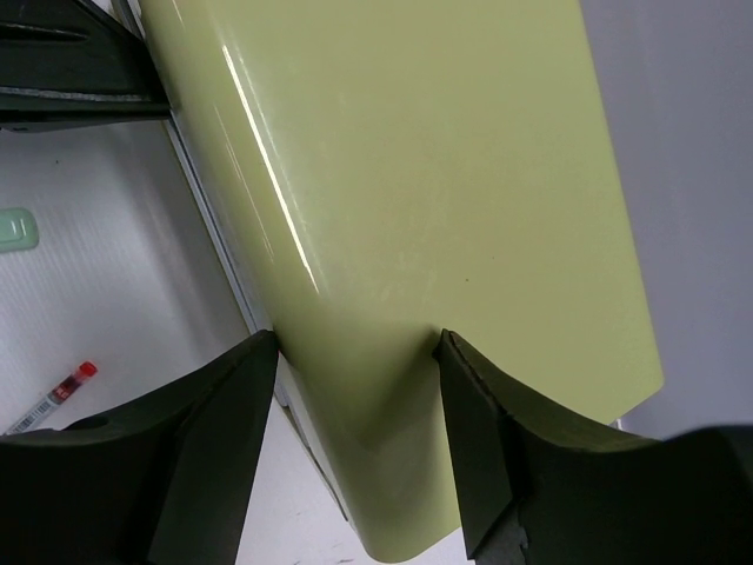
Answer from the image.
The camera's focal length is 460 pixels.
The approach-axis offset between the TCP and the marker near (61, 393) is 5 cm.
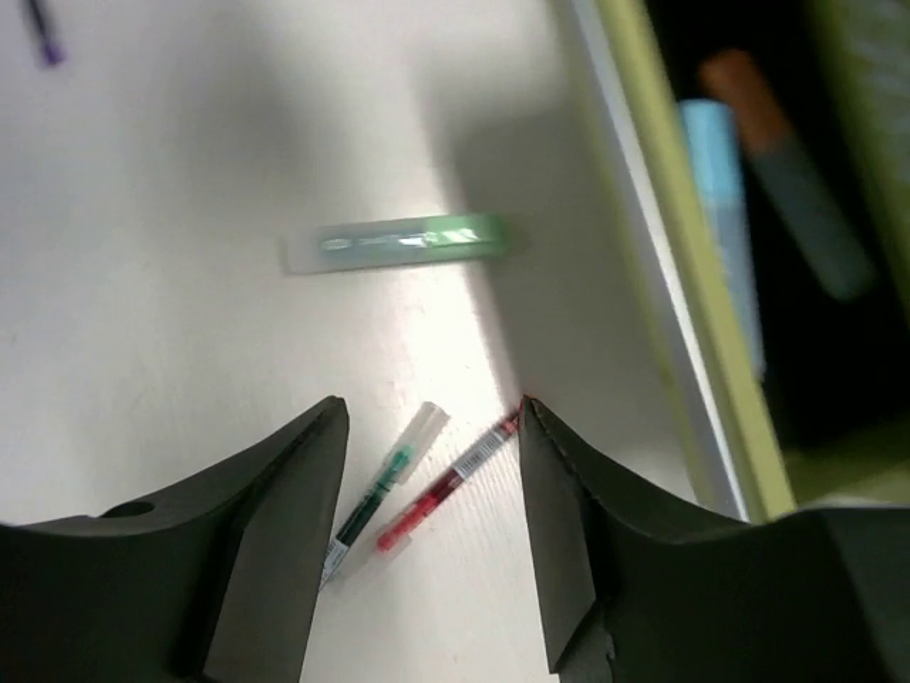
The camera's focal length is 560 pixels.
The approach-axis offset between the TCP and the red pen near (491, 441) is 7 cm.
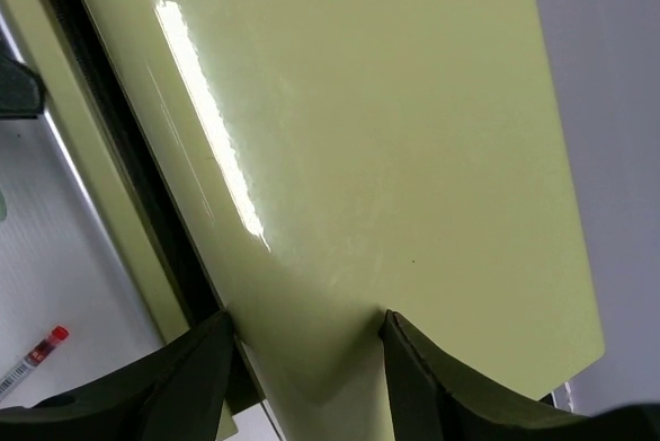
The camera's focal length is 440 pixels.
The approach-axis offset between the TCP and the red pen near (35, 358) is 6 cm.
